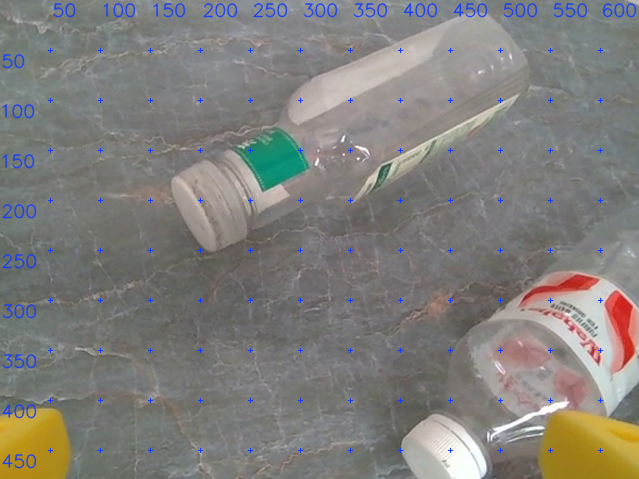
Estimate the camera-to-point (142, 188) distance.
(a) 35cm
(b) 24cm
b
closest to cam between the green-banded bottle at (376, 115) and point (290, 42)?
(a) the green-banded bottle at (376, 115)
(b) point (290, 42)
a
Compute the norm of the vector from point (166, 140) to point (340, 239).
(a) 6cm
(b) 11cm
b
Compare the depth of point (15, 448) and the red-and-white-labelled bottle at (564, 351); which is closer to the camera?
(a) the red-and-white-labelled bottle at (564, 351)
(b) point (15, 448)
b
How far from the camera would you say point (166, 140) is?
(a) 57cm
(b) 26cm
b
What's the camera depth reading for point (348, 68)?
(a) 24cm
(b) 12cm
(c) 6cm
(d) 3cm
a
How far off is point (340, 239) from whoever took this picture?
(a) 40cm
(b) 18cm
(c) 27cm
c
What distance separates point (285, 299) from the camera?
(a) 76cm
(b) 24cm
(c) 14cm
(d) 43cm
b
